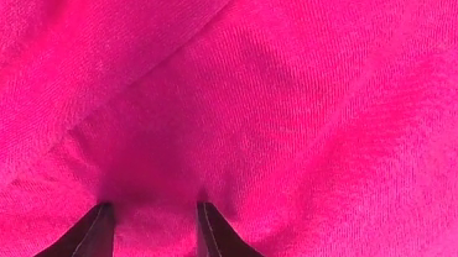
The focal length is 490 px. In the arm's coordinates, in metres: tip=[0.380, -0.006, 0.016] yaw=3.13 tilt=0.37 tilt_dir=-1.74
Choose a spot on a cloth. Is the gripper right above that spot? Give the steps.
Cloth: pixel (282, 37)
Spot straight below the gripper: (151, 215)
Offset right in the picture ~ 0.032 m
Offset up in the picture ~ 0.055 m
Picture right, in the arm's axes = (cos(yaw), sin(yaw)) = (cos(3.13), sin(3.13)) = (-1.000, 0.012)
Picture up, in the arm's axes = (-sin(yaw), cos(yaw)) = (-0.012, -1.000)
Move = offset right * picture right + offset up * picture up = 0.032 * (-1.000, 0.012) + 0.055 * (-0.012, -1.000) = (-0.033, -0.055) m
Target = tip + move = (0.380, -0.006) + (-0.033, -0.055) = (0.347, -0.061) m
Length of the move = sqrt((-0.033)**2 + (-0.055)**2) = 0.064 m
Lined up (within 0.02 m)? 0.064 >= 0.02, so no
